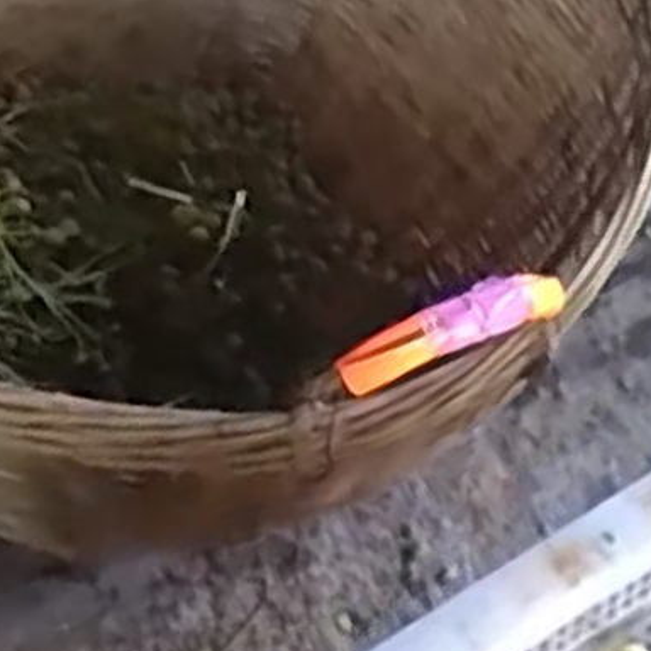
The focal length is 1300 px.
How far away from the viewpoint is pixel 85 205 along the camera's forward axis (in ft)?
2.810

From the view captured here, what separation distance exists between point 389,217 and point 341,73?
0.409 ft

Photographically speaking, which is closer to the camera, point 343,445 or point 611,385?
point 343,445

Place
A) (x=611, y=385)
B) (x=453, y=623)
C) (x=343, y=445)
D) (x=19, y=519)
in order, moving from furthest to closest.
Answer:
(x=611, y=385), (x=19, y=519), (x=343, y=445), (x=453, y=623)

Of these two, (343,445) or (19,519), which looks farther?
(19,519)

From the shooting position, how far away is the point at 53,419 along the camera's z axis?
1.812 ft

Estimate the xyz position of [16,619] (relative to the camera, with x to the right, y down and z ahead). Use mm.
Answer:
(-205, 194, 865)

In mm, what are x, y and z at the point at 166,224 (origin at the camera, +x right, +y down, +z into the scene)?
(-105, -67, 857)

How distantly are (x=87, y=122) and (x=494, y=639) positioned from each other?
0.603 meters

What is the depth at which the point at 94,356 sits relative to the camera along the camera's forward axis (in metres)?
0.800

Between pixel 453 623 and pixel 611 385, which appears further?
pixel 611 385

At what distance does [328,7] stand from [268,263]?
279 millimetres

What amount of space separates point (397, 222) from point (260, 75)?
0.564ft

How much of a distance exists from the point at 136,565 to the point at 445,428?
31.7 centimetres

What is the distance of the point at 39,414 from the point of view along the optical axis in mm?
552

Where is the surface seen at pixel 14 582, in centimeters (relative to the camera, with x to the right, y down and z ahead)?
(-20.8, 17.1, 87.1)

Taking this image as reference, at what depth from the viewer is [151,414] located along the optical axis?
0.548 meters

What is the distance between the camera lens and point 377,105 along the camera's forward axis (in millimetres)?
1045

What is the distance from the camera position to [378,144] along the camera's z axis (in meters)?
1.052

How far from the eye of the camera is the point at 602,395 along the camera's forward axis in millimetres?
988

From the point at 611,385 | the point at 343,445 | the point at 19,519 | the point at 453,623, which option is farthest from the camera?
the point at 611,385

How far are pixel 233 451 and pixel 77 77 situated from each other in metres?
0.528

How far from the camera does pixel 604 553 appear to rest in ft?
1.521
